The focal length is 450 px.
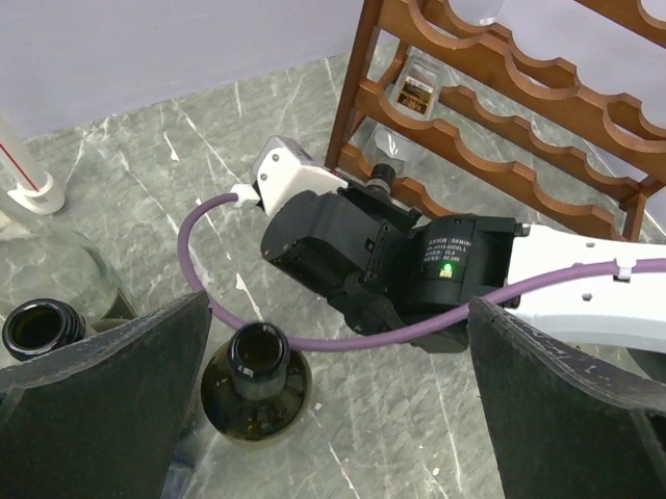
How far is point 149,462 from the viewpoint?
110 millimetres

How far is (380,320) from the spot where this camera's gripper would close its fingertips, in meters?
0.173

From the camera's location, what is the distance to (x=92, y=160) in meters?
0.562

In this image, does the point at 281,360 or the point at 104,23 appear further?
the point at 104,23

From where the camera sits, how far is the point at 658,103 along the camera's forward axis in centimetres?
65.6

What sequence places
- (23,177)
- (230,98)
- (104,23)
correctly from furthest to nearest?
1. (230,98)
2. (104,23)
3. (23,177)

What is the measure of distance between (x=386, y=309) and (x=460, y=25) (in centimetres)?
46.6

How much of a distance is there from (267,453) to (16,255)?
0.293 m

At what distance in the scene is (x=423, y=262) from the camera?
28.5 centimetres

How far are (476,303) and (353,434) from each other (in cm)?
37.7

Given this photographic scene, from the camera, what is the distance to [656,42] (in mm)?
489

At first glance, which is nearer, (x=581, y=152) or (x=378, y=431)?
(x=378, y=431)

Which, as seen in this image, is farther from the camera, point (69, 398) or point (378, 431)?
point (378, 431)

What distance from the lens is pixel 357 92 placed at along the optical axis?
49.3 cm

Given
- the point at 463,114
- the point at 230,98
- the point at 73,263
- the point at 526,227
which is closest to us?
the point at 526,227

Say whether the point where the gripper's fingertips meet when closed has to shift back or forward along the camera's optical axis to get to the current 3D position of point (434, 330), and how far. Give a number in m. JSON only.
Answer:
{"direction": "forward", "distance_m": 0.113}

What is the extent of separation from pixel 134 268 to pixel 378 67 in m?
0.475

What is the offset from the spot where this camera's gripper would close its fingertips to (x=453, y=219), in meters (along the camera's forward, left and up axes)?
(0.140, -0.077, 0.038)

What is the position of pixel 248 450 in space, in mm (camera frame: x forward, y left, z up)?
(451, 84, -201)

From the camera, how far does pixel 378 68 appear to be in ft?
2.341

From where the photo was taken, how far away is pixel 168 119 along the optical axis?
607 mm

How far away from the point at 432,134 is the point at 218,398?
13.65 inches

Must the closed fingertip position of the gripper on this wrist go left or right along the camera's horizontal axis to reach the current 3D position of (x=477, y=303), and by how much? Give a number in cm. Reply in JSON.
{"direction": "right", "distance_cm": 4.4}

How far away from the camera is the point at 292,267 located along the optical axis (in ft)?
0.967

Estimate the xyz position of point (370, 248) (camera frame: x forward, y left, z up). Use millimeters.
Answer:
(294, -25, 0)

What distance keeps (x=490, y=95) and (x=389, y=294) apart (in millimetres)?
569

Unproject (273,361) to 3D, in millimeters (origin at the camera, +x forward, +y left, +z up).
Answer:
(210, 27, -52)
